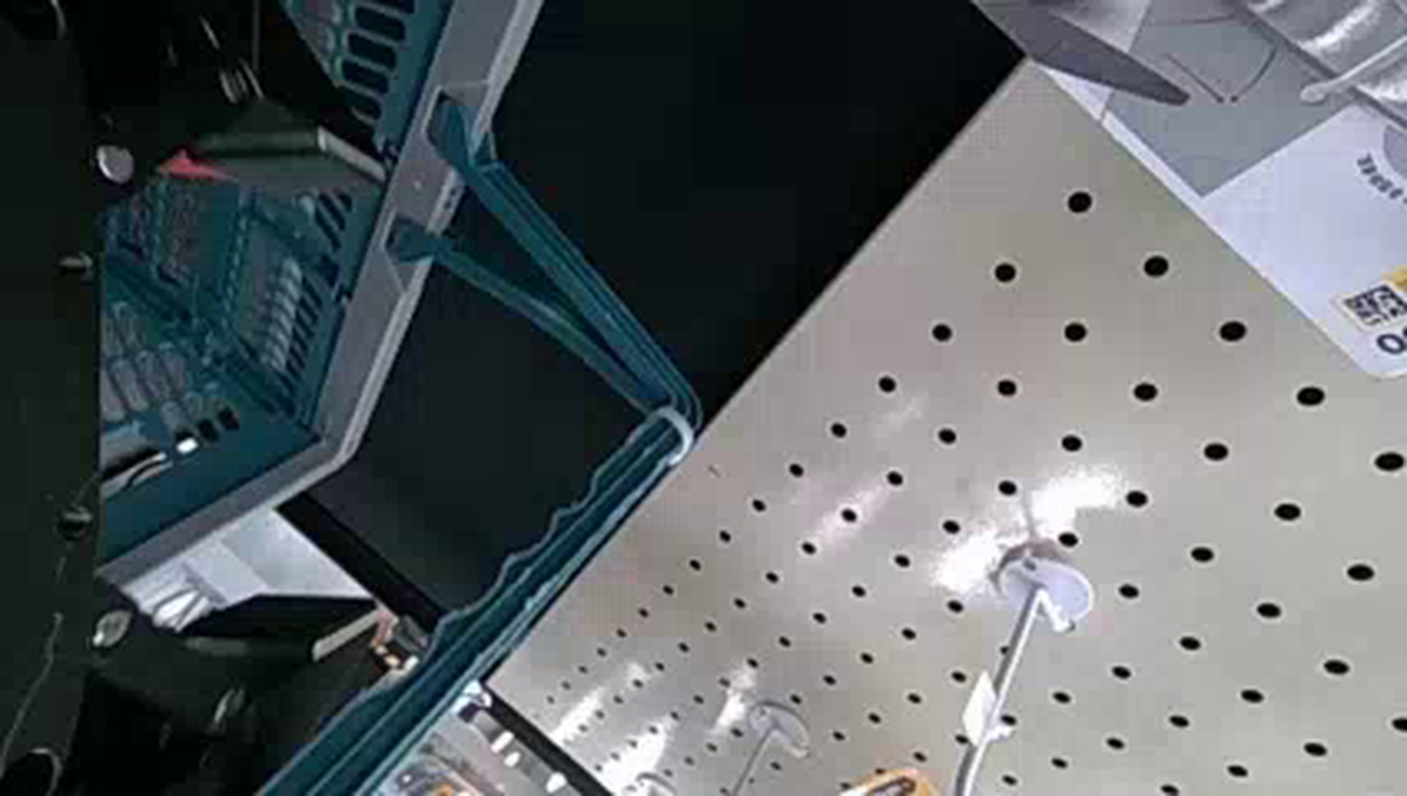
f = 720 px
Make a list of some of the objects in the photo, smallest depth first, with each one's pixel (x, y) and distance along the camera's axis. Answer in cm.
white metal pegboard hook: [1362, 74]; 11.7 cm
white product package: [1289, 144]; 12.8 cm
white metal pegboard hook: [1036, 585]; 27.0 cm
white metal pegboard hook: [771, 721]; 38.9 cm

